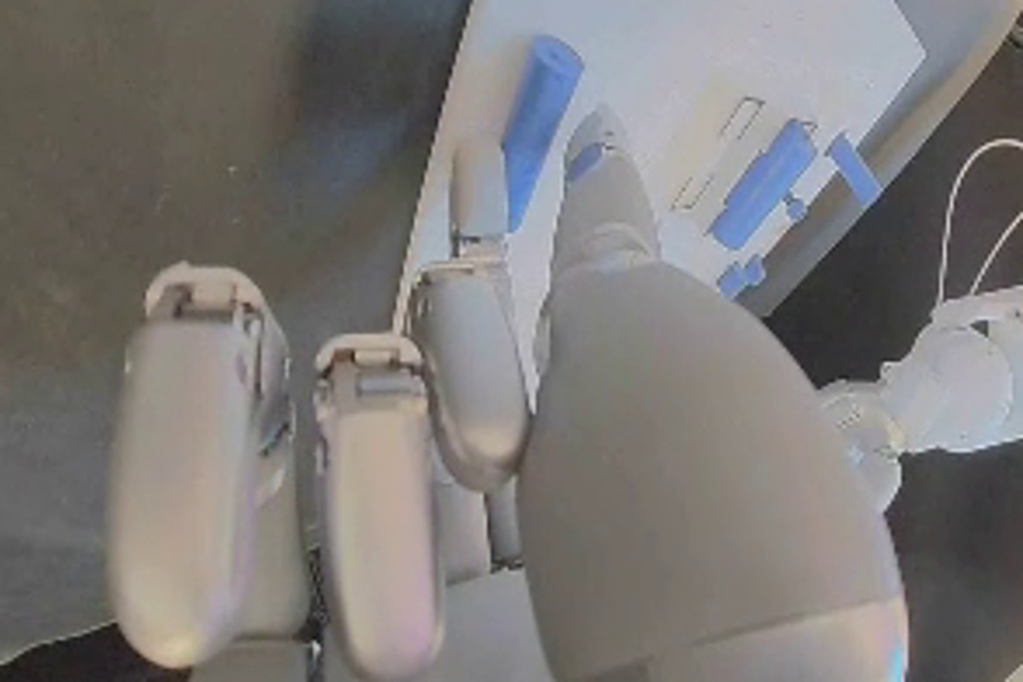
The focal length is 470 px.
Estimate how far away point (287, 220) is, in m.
0.116
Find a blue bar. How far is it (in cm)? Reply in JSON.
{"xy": [791, 151], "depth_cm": 19.6}
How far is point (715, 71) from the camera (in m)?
0.169
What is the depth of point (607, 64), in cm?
13.8
